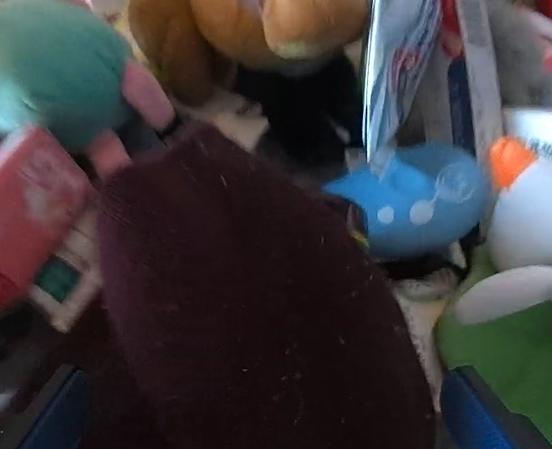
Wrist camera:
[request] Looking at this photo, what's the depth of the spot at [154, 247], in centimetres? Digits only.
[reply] 9.8
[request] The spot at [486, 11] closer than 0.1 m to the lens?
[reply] no
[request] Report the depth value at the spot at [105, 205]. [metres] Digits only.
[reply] 0.103
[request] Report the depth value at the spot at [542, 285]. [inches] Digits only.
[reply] 4.6
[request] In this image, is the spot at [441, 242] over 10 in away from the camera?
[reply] no
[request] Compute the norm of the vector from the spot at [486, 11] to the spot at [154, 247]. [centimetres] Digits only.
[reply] 19.7
